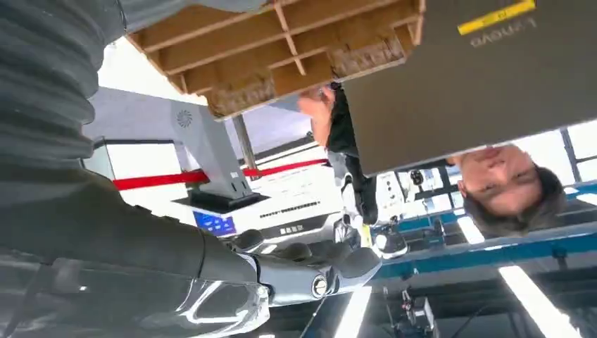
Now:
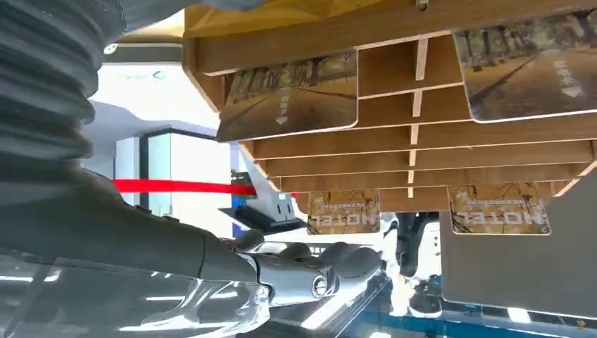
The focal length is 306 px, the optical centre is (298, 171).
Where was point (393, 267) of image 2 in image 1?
[356, 219]
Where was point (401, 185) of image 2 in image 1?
[288, 58]
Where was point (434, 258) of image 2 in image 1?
[390, 201]
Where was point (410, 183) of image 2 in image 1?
[294, 54]
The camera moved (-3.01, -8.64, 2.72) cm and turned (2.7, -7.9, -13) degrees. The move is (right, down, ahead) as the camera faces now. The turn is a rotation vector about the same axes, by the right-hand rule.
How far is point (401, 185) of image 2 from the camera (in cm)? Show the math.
In image 1: (288, 58)
Lens distortion: small
With the camera's turn undone = (288, 58) rotated by (-2.7, 7.9, 13) degrees = (354, 78)
Disparity in y = 78 - 185 = -107 px
Pixels from centre = 78 - 171 = -93 px
Depth = (focal length * move down - pixels from centre * move ahead) / disparity = (306 * (-8.64) - (-93) * 2.72) / (-107) = (-2643.84 - (-252.96)) / (-107) = -2390.88 / (-107) = 22.3 cm
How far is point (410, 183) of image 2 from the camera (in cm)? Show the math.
In image 1: (294, 54)
Lens distortion: small
With the camera's turn undone = (294, 54) rotated by (-2.7, 7.9, 13) degrees = (361, 76)
Disparity in y = 76 - 183 = -107 px
Pixels from centre = 76 - 171 = -95 px
Depth = (focal length * move down - pixels from centre * move ahead) / disparity = (306 * (-8.64) - (-95) * 2.72) / (-107) = (-2643.84 - (-258.4)) / (-107) = -2385.44 / (-107) = 22.3 cm
